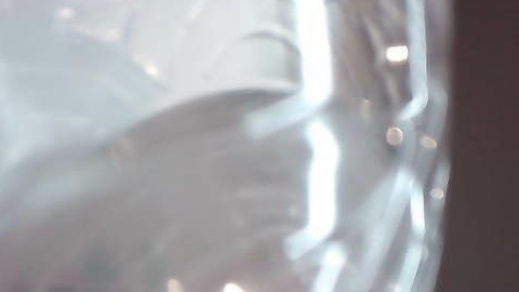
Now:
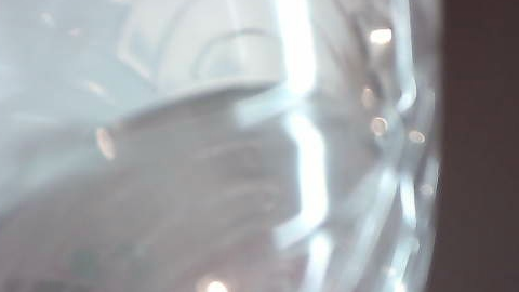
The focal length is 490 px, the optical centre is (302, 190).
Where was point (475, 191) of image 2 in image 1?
[450, 245]
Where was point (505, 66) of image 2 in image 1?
[471, 132]
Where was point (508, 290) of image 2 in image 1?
out of view
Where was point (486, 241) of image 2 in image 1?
out of view
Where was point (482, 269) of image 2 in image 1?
out of view
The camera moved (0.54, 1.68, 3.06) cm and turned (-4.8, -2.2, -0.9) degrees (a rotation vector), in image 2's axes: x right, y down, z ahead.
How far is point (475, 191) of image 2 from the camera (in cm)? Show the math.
In image 1: (450, 245)
Lens distortion: small
Without the rotation = (450, 245) rotated by (4.8, 2.2, 0.9) degrees = (469, 207)
Shift in y = 207 - 191 = 16 px
Pixels from centre = 207 - 190 = 17 px
Depth = (focal length * move down - pixels from centre * move ahead) / shift = (490 * 1.68 - 17 * 3.06) / 16 = (823.2 - 52.02) / 16 = 771.18 / 16 = 48.2 cm
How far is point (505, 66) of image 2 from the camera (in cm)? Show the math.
In image 1: (471, 132)
Lens distortion: small
Without the rotation = (471, 132) rotated by (4.8, 2.2, 0.9) degrees = (496, 92)
Shift in y = 92 - 66 = 26 px
Pixels from centre = 92 - 190 = -98 px
Depth = (focal length * move down - pixels from centre * move ahead) / shift = (490 * 1.68 - (-98) * 3.06) / 26 = (823.2 - (-299.88)) / 26 = 1123.08 / 26 = 43.2 cm
